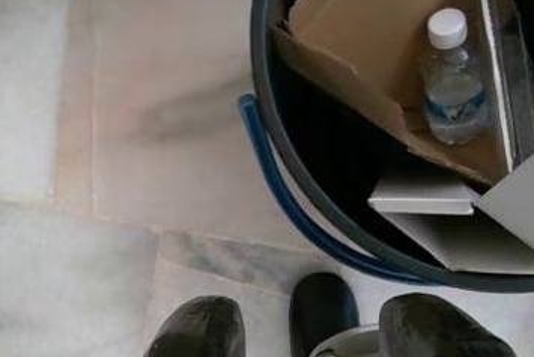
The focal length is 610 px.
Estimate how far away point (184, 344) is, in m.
0.077
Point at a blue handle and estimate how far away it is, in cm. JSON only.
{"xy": [312, 231], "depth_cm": 45.3}
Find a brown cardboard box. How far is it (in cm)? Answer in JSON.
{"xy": [355, 35], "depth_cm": 45.7}
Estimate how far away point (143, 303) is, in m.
0.661
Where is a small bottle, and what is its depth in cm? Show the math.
Location: (455, 110)
Edges: (423, 78), (479, 74)
Apparent size = √((479 − 423)² + (78 − 74)²) = 56 px
Physical size ≈ 4.6 cm
Distance from the camera = focal length × physical size ÷ apparent size = 610 × 4.6 ÷ 56 = 50.1 cm
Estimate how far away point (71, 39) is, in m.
0.657
